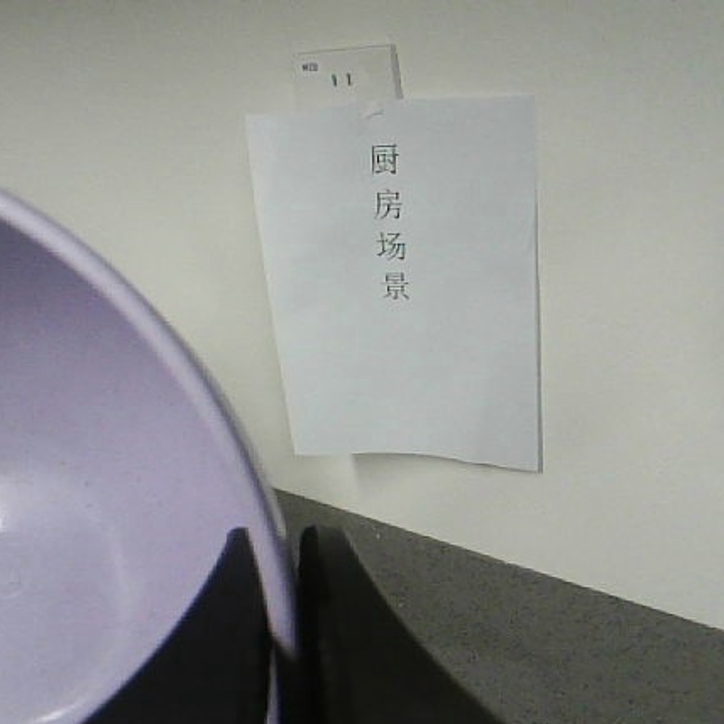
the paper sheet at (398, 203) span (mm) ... 292
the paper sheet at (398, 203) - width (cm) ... 20.7
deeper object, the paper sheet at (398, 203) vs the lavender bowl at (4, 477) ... paper sheet
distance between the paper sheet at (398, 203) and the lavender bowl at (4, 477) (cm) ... 48.9
